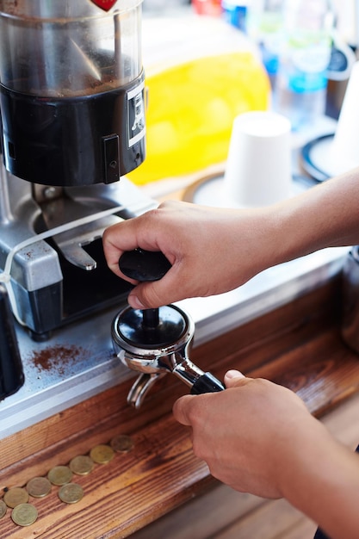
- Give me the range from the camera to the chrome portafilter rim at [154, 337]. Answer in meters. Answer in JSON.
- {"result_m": 0.845}
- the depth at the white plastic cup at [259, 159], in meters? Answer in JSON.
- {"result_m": 1.043}
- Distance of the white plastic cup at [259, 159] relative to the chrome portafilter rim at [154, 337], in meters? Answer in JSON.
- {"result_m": 0.284}
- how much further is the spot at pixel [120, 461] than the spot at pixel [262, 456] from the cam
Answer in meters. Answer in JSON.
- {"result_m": 0.138}
